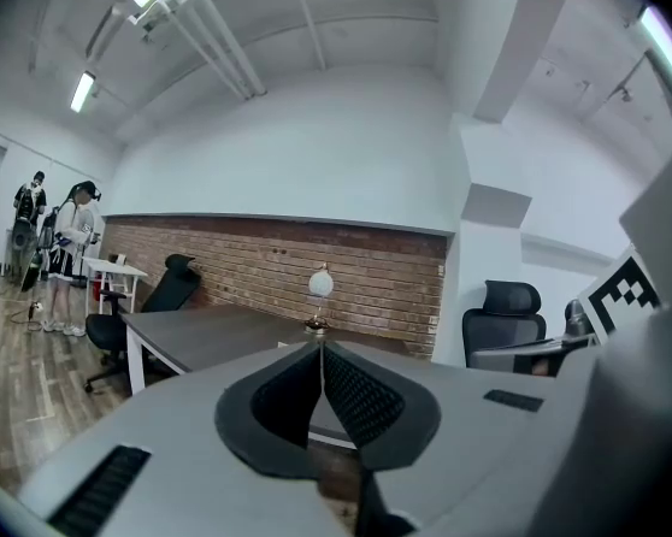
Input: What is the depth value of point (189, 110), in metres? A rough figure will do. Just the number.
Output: 1.54
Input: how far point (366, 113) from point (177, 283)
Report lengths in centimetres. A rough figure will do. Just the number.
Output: 202
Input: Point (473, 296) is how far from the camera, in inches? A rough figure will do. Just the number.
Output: 33
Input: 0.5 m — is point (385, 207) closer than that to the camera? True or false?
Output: false
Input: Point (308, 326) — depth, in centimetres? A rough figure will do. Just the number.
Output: 100
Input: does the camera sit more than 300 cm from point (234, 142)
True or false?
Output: false
